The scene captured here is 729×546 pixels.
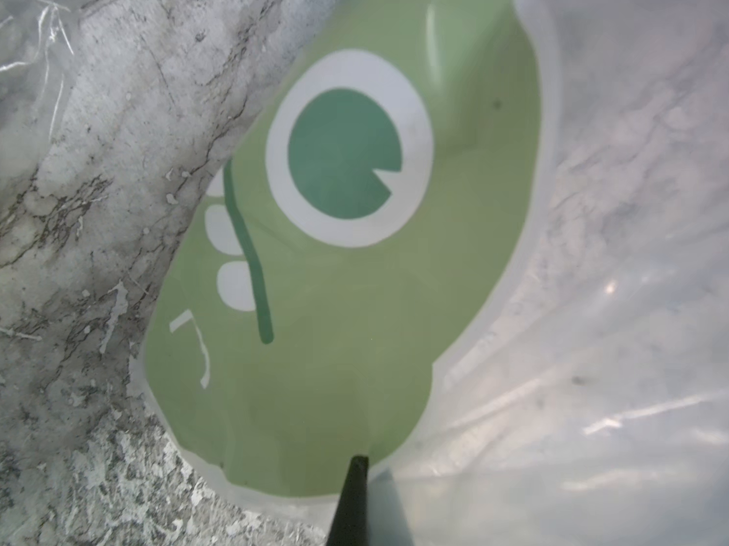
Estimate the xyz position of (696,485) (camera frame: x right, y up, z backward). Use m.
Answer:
(0.201, -0.120, -0.193)

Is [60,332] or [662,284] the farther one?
[60,332]

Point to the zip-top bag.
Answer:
(340,291)

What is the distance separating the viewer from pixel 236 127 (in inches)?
8.66

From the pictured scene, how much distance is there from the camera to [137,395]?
0.216m

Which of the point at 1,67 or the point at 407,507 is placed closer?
the point at 407,507

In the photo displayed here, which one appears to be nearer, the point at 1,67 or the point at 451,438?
the point at 451,438

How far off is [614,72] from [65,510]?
1.459 feet

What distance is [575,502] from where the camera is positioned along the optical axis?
7.75 inches

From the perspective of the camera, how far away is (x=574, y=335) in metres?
0.202

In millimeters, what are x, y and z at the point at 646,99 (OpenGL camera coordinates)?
(172, 99, -205)

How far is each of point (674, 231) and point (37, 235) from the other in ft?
1.353

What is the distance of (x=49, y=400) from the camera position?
0.219 metres

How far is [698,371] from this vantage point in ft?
0.645

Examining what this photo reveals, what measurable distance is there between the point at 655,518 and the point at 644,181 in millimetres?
193

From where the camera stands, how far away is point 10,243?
22.5 centimetres

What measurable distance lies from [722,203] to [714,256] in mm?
31

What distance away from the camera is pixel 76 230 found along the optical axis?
223 millimetres
